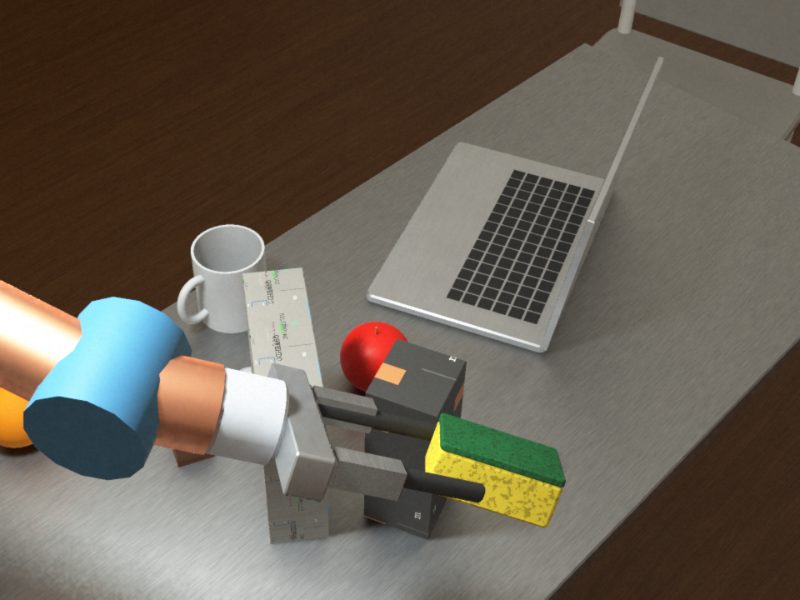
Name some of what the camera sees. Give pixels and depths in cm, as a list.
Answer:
- laptop (500, 242): 142.4 cm

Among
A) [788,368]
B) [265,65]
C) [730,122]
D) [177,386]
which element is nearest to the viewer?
[177,386]

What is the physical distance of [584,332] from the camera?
4.380 ft

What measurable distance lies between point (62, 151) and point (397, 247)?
163.6 centimetres

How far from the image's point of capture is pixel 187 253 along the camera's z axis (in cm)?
255.1

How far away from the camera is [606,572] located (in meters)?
2.001

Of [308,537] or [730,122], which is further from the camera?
[730,122]

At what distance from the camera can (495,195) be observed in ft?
4.888

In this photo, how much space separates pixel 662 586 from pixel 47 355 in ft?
4.881

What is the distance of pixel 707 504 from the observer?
2110 millimetres

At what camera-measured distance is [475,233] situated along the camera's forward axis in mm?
1435

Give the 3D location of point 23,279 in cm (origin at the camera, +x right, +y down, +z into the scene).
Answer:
(-81.1, -4.4, 247.7)

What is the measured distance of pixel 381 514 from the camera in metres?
1.130

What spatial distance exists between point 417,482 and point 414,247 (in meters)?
0.656

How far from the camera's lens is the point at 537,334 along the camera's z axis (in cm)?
131.4

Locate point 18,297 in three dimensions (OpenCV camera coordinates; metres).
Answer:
(-0.255, -0.002, 0.768)

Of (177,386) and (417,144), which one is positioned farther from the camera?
(417,144)

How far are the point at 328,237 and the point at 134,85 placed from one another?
5.724 feet
